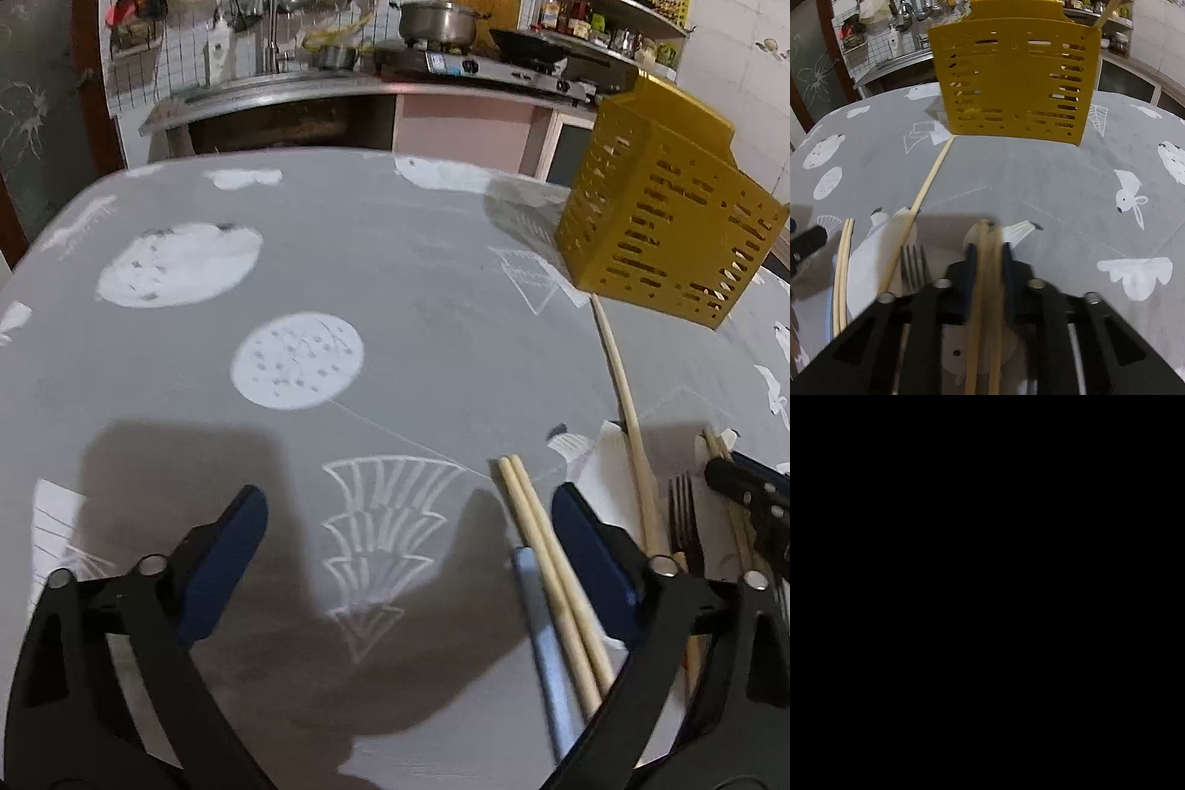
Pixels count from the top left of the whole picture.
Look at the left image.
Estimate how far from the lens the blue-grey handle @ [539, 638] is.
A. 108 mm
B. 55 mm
A
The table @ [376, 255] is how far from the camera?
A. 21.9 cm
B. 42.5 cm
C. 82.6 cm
A
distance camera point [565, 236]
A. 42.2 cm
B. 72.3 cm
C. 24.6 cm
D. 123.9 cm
C
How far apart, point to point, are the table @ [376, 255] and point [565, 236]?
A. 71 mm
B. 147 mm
B
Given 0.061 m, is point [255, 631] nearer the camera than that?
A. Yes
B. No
B
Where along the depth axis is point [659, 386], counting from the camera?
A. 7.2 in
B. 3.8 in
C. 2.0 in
A
